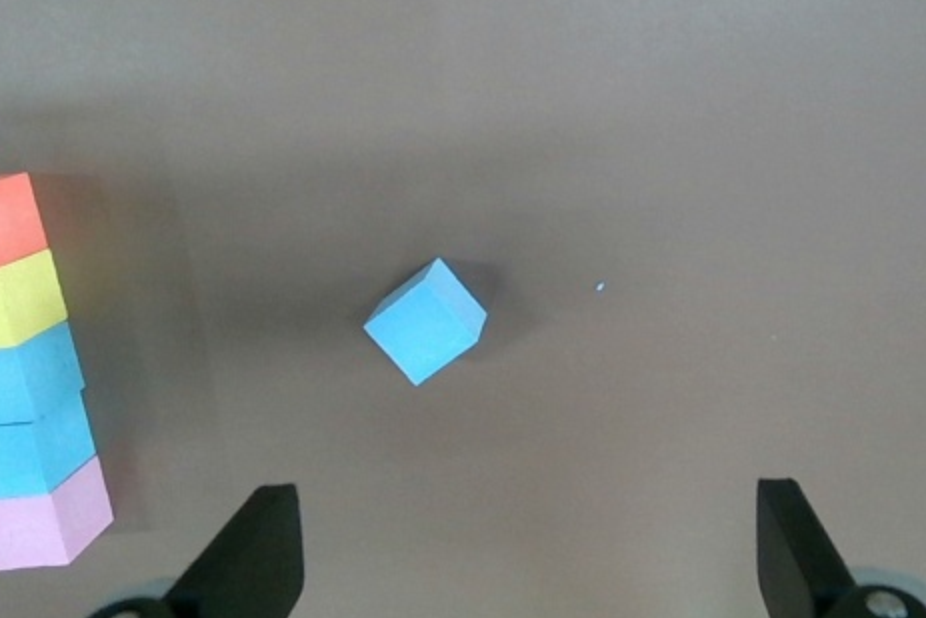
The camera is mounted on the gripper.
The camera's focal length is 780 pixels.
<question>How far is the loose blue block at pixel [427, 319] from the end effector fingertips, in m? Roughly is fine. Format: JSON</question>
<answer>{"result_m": 0.41}</answer>
